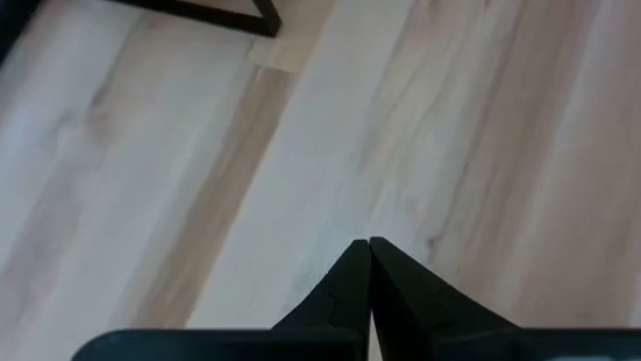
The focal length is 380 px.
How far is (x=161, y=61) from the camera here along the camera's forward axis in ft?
0.797

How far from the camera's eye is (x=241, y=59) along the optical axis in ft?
0.740

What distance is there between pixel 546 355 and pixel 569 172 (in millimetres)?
154

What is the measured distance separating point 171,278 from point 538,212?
0.181 m

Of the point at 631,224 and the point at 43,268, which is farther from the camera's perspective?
the point at 43,268

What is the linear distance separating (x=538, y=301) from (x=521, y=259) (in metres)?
0.018

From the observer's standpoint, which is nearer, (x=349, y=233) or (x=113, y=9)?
(x=349, y=233)

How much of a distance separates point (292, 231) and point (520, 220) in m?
0.105

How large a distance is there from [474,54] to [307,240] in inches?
4.91

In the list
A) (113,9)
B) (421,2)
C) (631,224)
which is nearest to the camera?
(631,224)

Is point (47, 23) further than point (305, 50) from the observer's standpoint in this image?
Yes

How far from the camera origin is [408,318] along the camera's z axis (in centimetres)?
6.7

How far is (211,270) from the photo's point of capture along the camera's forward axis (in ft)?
0.634

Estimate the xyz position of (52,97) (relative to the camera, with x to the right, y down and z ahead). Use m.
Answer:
(-0.182, -0.056, 0.261)

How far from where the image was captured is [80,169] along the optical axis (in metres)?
0.236

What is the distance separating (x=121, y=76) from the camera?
9.80 inches

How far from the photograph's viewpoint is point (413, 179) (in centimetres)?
17.8

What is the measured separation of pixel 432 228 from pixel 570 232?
2.23 inches

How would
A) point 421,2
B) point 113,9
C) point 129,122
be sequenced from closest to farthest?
point 421,2 < point 129,122 < point 113,9

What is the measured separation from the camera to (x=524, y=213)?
0.527 ft

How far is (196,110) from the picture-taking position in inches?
8.84

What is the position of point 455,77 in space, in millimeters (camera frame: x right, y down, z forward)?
(68, -51, 187)

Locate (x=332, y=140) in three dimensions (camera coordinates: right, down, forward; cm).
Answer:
(0.6, -2.1, 19.5)
